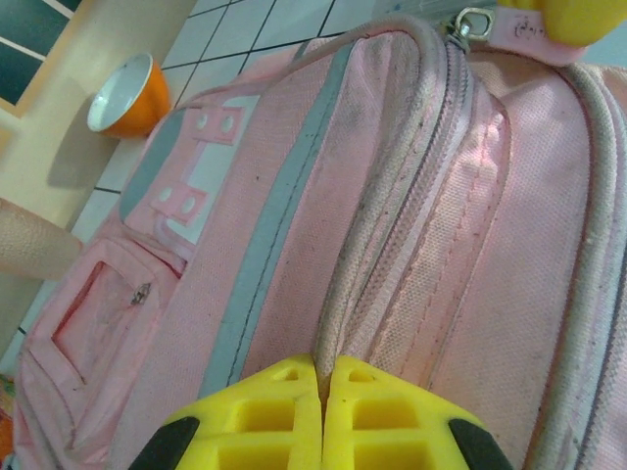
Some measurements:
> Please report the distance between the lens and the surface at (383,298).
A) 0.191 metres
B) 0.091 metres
B
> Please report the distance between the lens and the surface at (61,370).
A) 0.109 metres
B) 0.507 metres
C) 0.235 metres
C
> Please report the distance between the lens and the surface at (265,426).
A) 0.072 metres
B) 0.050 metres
A
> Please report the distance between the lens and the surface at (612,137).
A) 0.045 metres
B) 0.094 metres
B
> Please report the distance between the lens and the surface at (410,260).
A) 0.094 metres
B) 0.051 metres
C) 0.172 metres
A
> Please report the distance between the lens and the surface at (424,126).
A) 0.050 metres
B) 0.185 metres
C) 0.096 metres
C
